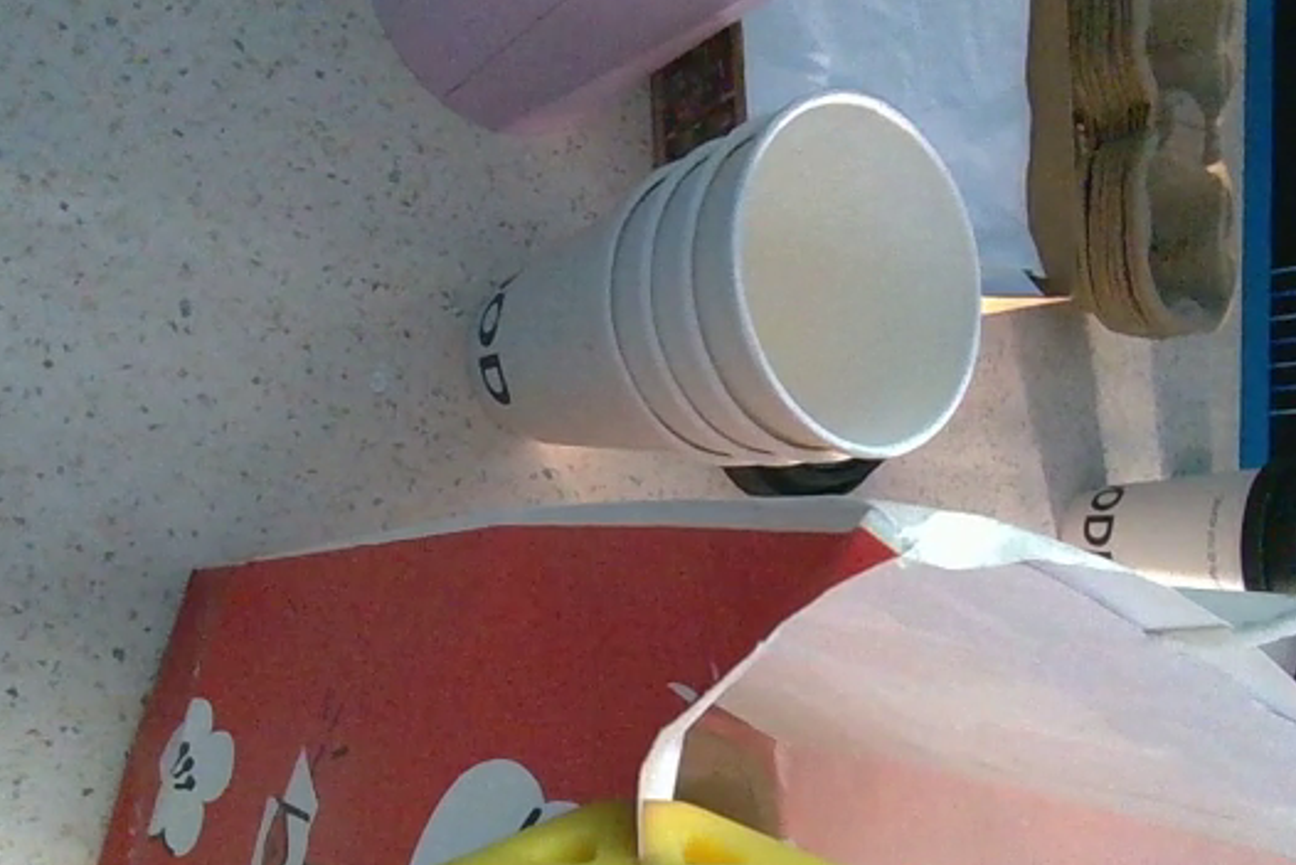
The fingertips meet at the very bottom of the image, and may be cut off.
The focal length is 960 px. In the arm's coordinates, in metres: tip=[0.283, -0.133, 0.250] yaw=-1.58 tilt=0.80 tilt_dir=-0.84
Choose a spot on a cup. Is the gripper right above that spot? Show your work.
Cup: pixel (836, 269)
Going straight down, the gripper lands at: (450, 768)
Error right in the image ≈ 0.147 m
Error up in the image ≈ 0.104 m
Image right, in the arm's axes = (cos(yaw), sin(yaw)) = (cos(-1.58), sin(-1.58)) = (-0.009, -1.000)
Image up, in the arm's axes = (-sin(yaw), cos(yaw)) = (1.000, -0.009)
Move = error right × image right + error up × image up = 0.147 × (-0.009, -1.000) + 0.104 × (1.000, -0.009) = (0.103, -0.148) m
New position = tip + move = (0.283, -0.133) + (0.103, -0.148) = (0.386, -0.281) m
Length of the move = √(0.103² + (-0.148)²) = 0.180 m
Lined up (within 0.02 m)? 0.180 ≥ 0.02, so no
